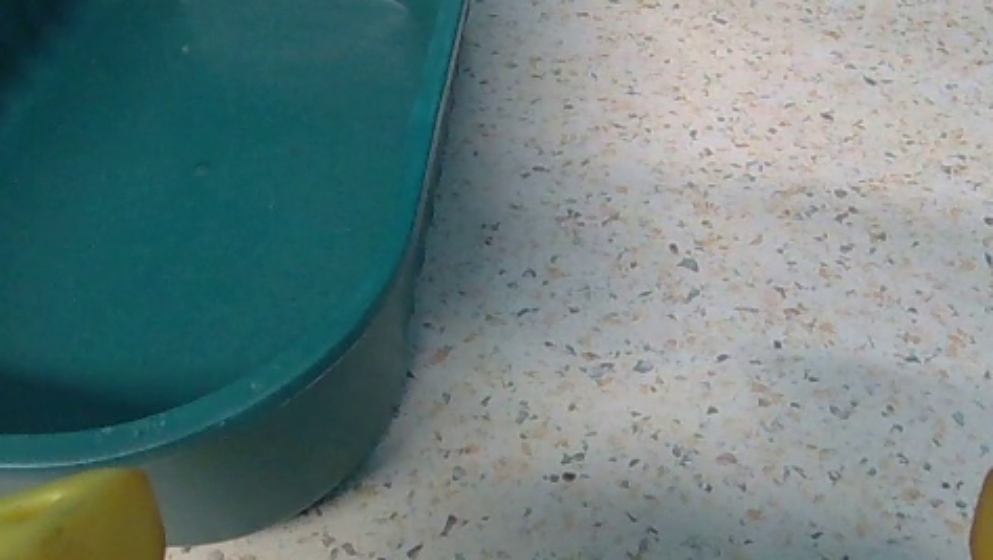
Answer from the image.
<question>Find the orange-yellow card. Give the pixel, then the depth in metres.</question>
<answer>No orange-yellow card in view</answer>
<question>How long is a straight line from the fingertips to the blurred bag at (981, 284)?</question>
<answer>Not in this picture</answer>
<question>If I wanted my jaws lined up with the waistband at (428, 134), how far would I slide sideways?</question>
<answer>Not in this picture</answer>
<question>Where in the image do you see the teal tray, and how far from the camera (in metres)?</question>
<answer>(151, 114), 0.258 m</answer>
